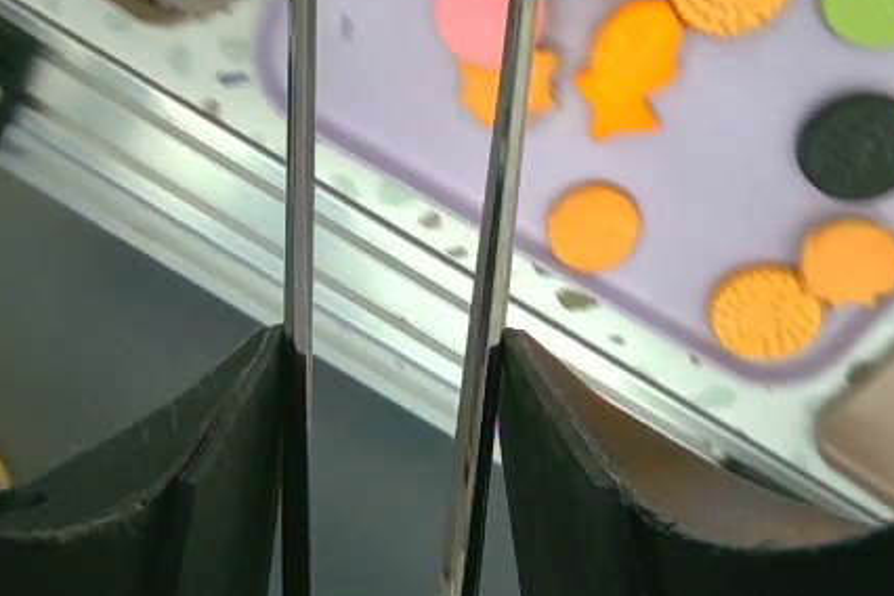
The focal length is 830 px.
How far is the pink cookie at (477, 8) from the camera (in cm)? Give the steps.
Physical span ≈ 3.0 cm
Edge pixels: (435, 4), (506, 12)
Span in the image = √((506 − 435)² + (12 − 4)²) = 71 px
Depth = focal length × physical span / span in the image = 830 × 3.0 / 71 = 35.1 cm
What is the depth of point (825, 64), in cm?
33.2
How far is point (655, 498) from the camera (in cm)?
7.3
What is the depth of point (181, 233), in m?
0.439
